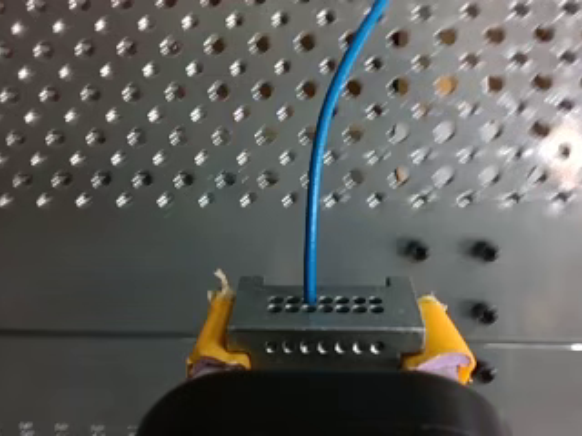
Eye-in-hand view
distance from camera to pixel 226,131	254 mm
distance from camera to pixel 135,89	256 mm
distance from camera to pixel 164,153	260 mm
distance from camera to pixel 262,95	250 mm
